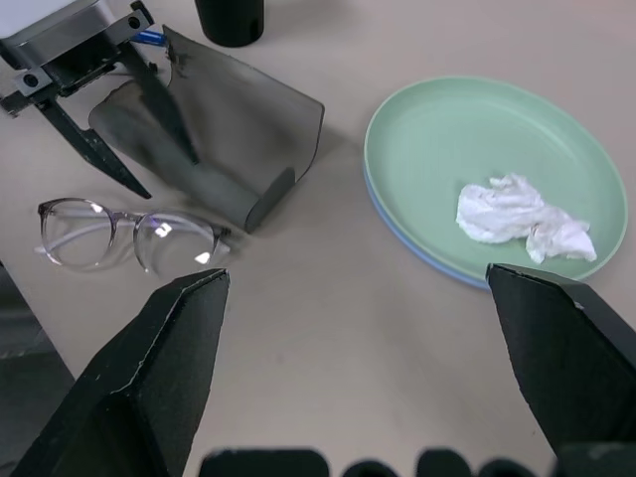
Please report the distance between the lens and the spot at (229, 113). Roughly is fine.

10 centimeters

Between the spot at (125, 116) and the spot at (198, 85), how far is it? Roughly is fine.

2 centimeters

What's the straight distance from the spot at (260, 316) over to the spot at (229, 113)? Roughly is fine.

5 centimeters

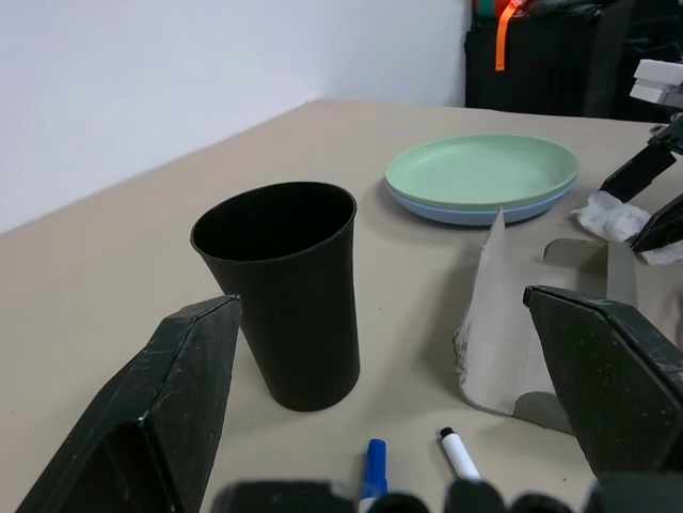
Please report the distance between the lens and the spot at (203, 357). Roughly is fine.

8 centimeters

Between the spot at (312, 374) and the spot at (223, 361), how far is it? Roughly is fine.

13 centimeters

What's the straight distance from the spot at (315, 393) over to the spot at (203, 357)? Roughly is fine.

16 centimeters

